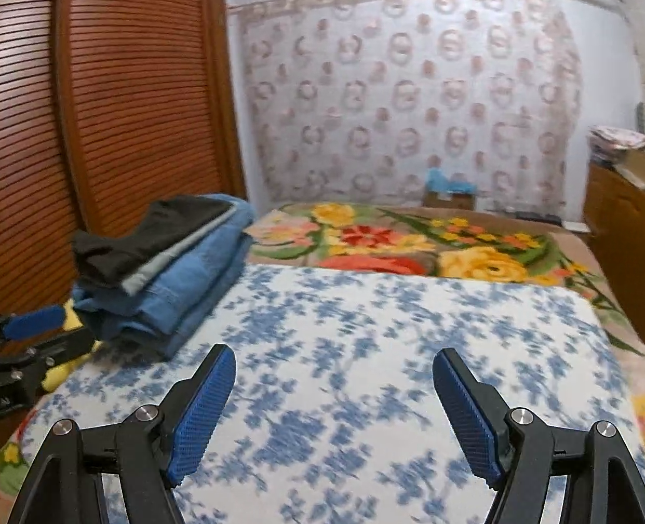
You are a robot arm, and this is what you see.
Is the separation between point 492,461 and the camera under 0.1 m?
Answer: yes
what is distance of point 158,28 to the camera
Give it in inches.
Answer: Estimated at 31.2 in.
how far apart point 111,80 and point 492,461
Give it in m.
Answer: 1.104 m or so.
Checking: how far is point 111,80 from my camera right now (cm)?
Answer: Looks like 69.3 cm.
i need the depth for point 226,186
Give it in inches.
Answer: 53.2 in.
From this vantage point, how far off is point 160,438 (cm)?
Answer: 6.5 cm from the camera.
